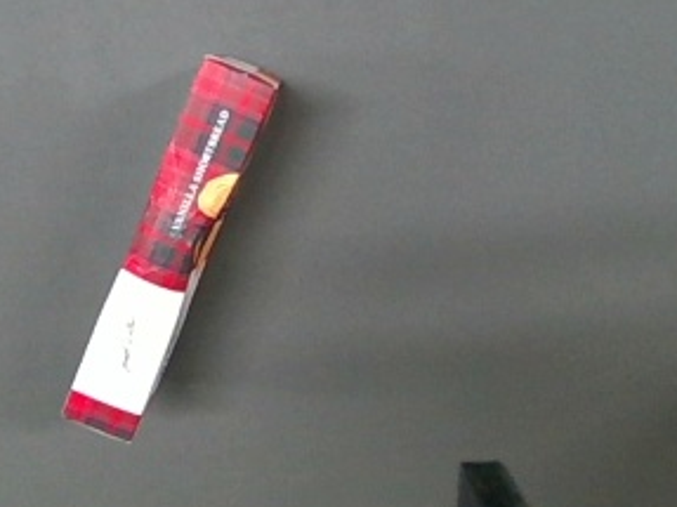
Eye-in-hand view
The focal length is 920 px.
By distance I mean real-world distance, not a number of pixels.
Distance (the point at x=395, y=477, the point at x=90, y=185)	27 cm
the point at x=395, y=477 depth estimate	61 cm
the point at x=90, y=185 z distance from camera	55 cm
